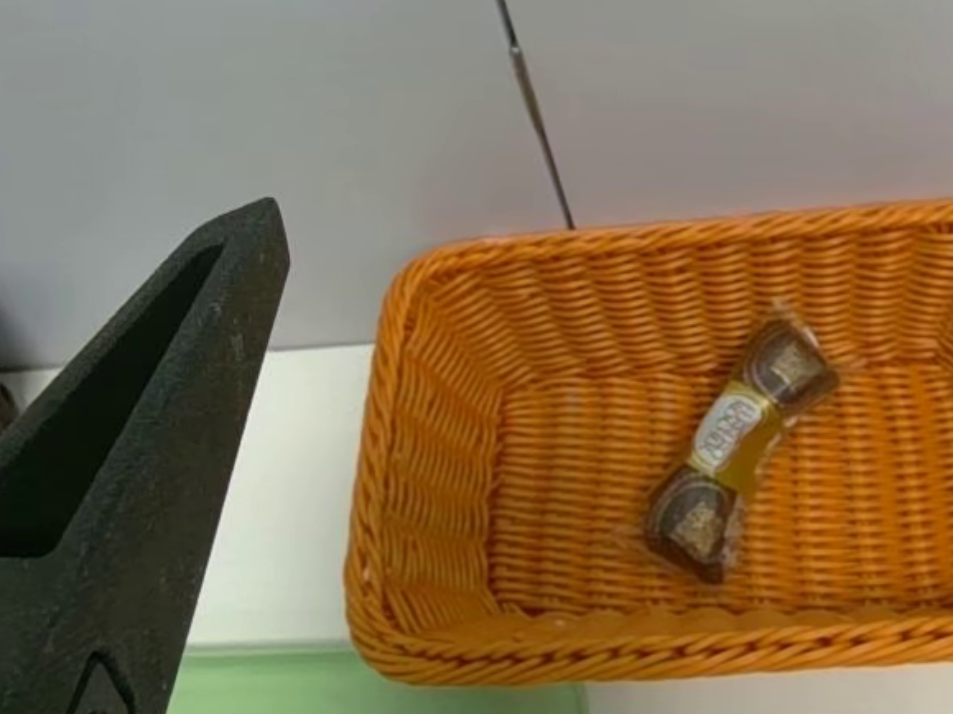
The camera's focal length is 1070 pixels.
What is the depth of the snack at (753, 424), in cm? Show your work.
Actual size ≈ 12.0 cm
Opposite edges: (673, 563), (808, 330)
Size in pixels = √((808 − 673)² + (563 − 330)²) = 269 px
Depth = focal length × actual size ÷ size in pixels = 1070 × 12.0 ÷ 269 = 47.7 cm
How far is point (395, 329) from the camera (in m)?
0.478
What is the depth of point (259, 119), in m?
0.437
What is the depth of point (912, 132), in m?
0.444
